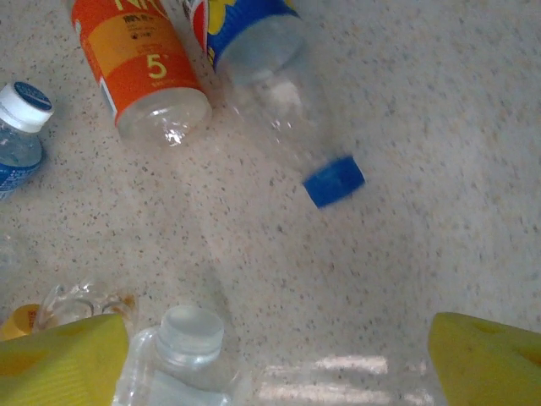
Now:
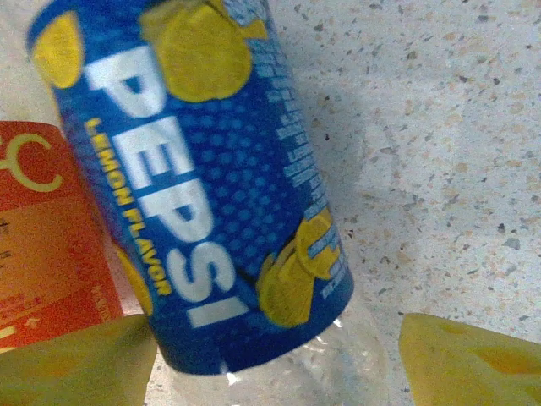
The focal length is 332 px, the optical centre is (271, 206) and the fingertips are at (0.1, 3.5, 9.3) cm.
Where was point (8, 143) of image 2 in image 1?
out of view
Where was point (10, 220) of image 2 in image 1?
[153, 18]
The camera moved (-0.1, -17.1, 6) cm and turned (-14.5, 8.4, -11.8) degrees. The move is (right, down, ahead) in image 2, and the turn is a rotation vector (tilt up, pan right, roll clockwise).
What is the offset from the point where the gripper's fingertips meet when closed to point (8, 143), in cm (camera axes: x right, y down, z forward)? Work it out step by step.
Match in image 1: out of view, so can't triangulate
Estimated depth ≈ 8.8 cm
Right of the camera = (x − centre x) × depth / focal length = (8 − 271) × 8.8 / 332 = -7.0 cm
Down from the camera = (y − centre y) × depth / focal length = (143 − 206) × 8.8 / 332 = -1.7 cm
Offset = (right, down, depth) − fingertips = (-7.0, -1.7, 8.8) − (0.1, 3.5, 9.3) = (-7.1, -5.2, -0.5) cm
Between the fingers? no
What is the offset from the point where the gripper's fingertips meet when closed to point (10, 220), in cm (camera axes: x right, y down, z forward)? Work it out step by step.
Match in image 1: (153, 18)
Lens distortion: small
With the camera's turn undone = (153, 18) rotated by (14.5, -8.4, 11.8) degrees = (125, -169)
Disparity in y = -169 − 220 = -389 px
Pixels from centre = -169 − 206 = -375 px
Depth = (focal length × move down − pixels from centre × move ahead) / disparity = (332 × (-17.1) − (-375) × 6) / (-389) = (-5677.2 − (-2250)) / (-389) = -3427.2 / (-389) = 8.8 cm
Right of the camera = (x − centre x) × depth / focal length = (10 − 271) × 8.8 / 332 = -6.9 cm
Down from the camera = (y − centre y) × depth / focal length = (220 − 206) × 8.8 / 332 = 0.4 cm
Offset = (right, down, depth) − fingertips = (-6.9, 0.4, 8.8) − (0.1, 3.5, 9.3) = (-7.0, -3.1, -0.5) cm
Between the fingers? no
